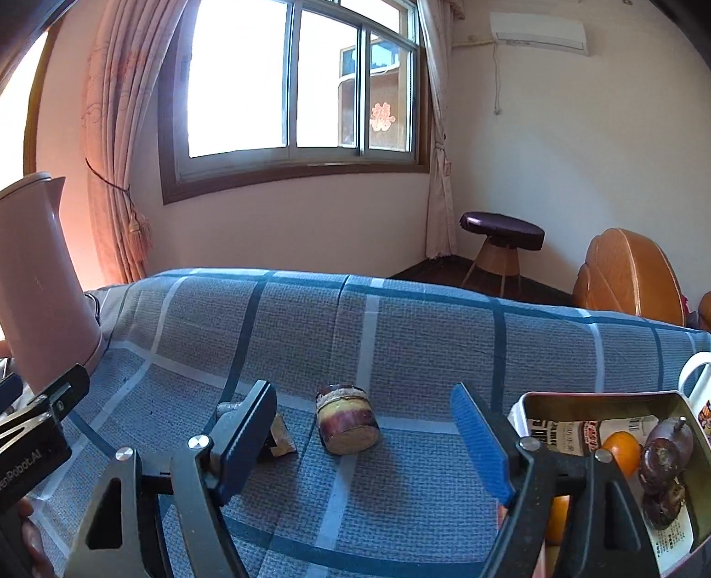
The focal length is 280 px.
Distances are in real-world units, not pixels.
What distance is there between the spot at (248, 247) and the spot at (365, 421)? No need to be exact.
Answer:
4 feet
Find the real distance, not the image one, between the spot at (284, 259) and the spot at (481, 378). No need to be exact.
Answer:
4 feet
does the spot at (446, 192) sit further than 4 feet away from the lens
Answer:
Yes
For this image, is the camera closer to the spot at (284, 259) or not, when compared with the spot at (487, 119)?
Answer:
Yes
